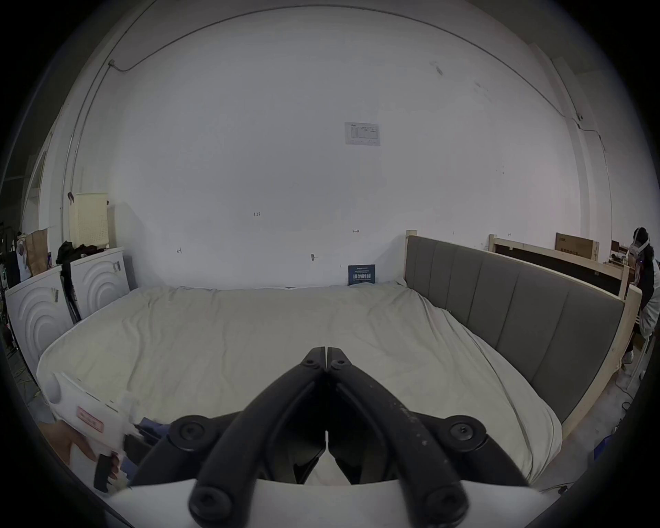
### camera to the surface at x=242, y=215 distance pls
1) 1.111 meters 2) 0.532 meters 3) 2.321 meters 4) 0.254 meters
1

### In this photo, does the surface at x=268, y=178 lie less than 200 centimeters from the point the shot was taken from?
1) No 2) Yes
2

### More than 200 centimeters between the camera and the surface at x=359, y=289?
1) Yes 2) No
2

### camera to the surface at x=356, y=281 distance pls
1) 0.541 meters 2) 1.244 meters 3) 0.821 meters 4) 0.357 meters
2

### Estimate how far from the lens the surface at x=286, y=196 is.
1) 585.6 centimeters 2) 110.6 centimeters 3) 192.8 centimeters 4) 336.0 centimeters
2

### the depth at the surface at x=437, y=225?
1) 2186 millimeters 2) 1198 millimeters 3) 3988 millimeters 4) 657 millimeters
2

